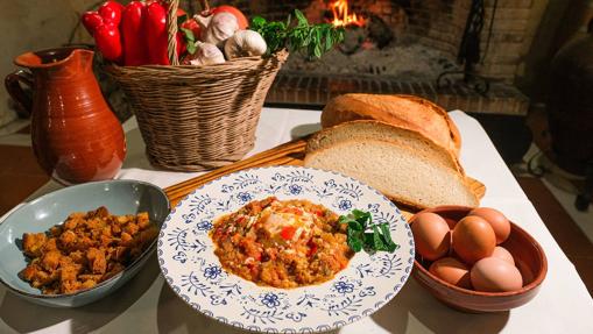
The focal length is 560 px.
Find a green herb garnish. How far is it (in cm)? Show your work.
Position in the image: (297, 35)
Edge pixels: (249, 28), (343, 40)
Size in the image = sqrt((343 - 249)^2 + (40 - 28)^2) = 95 px
True size: about 14.4 cm
Distance from the camera = focal length * true size / size in the image = 560 * 14.4 / 95 = 84.9 cm
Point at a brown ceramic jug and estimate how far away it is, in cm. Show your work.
Position in the image: (69, 115)
Edge pixels: (39, 51), (99, 179)
Size in the image = sqrt((99 - 39)^2 + (179 - 51)^2) = 141 px
True size: about 20.0 cm
Distance from the camera = focal length * true size / size in the image = 560 * 20.0 / 141 = 79.4 cm
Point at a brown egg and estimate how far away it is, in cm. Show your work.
Position in the image: (495, 276)
Edge pixels: (471, 272), (522, 279)
Size in the image = sqrt((522 - 471)^2 + (279 - 272)^2) = 51 px
True size: about 5.6 cm
Distance from the camera = focal length * true size / size in the image = 560 * 5.6 / 51 = 61.5 cm
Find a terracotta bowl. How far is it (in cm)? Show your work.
Position in the image: (487, 299)
Edge pixels: (414, 272), (546, 271)
Size in the image = sqrt((546 - 414)^2 + (272 - 271)^2) = 132 px
True size: about 14.7 cm
Distance from the camera = focal length * true size / size in the image = 560 * 14.7 / 132 = 62.4 cm
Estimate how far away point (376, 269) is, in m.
0.618
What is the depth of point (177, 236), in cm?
65.4
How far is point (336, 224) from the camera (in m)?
0.684
